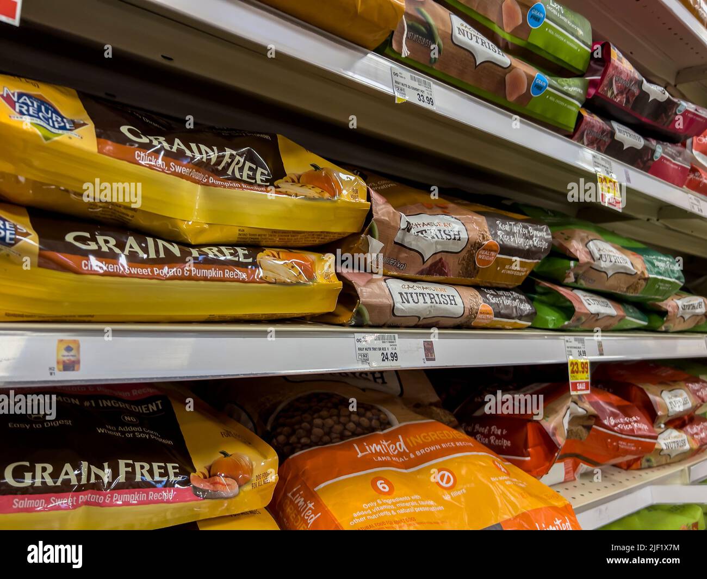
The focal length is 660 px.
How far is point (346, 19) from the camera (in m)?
0.805
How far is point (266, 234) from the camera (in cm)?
82.5
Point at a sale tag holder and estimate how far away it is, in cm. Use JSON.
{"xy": [607, 183], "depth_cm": 115.6}
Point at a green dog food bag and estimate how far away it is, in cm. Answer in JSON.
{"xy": [603, 260], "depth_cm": 125.0}
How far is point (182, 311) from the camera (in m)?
0.745
